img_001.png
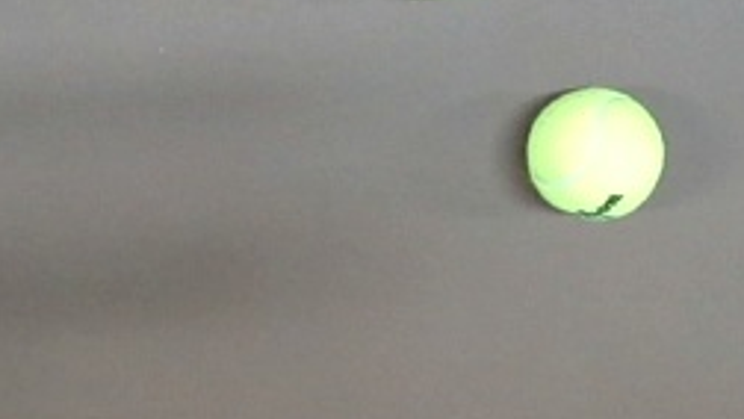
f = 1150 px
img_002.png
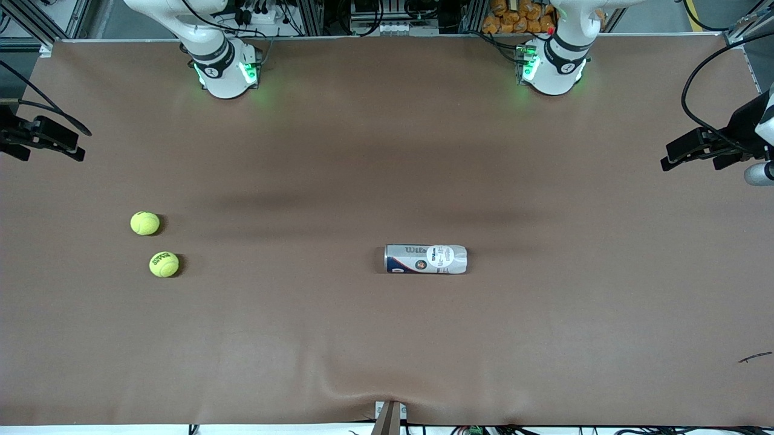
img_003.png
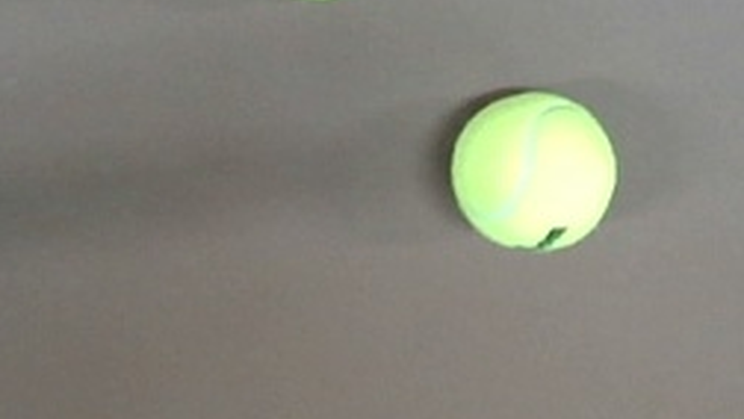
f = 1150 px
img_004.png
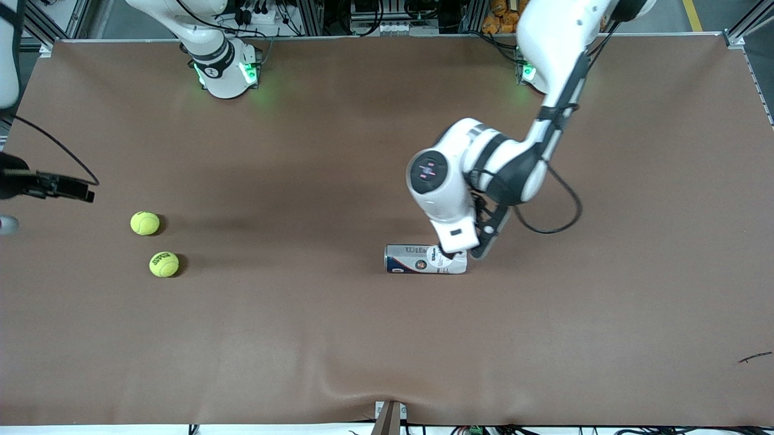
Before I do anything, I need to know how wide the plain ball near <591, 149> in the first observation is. 0.069 m.
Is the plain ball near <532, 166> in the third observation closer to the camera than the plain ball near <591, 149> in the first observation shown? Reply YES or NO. YES.
